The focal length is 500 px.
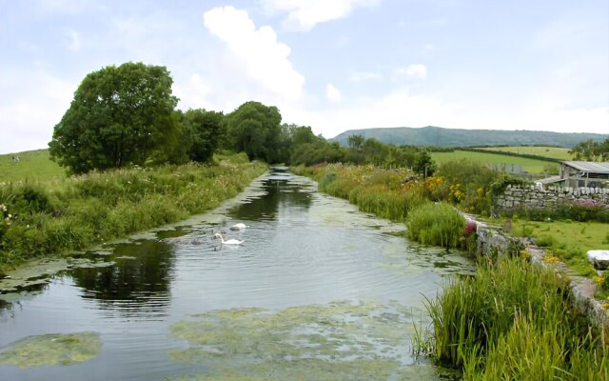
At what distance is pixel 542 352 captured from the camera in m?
4.99

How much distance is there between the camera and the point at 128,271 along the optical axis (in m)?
10.5

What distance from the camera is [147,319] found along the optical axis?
7695 millimetres

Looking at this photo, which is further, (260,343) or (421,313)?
(421,313)

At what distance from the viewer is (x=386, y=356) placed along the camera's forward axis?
256 inches

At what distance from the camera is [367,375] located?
5.93m

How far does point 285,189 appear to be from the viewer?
38.2 metres

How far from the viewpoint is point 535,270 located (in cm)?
751

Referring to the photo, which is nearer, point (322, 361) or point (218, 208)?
point (322, 361)

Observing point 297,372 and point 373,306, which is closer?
point 297,372

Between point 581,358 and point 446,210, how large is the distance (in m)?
10.1

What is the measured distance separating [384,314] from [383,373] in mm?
2248

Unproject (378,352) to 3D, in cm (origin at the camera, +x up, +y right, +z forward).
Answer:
(-213, 97, 663)

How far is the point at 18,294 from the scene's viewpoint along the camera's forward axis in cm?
868

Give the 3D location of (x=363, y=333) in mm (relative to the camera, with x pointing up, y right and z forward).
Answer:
(-2085, 852, 7352)

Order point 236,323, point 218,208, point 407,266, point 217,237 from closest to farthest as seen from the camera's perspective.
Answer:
point 236,323, point 407,266, point 217,237, point 218,208

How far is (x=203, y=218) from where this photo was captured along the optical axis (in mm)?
19141

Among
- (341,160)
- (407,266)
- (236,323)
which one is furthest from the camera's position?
(341,160)

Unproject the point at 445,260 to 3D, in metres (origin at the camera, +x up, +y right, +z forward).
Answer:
(-1.71, 3.46, 12.37)

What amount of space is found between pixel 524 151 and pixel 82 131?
58.7 metres

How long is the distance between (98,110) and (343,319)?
94.7 feet

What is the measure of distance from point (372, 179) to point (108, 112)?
17.5 meters

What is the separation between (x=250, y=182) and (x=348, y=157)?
22.1m
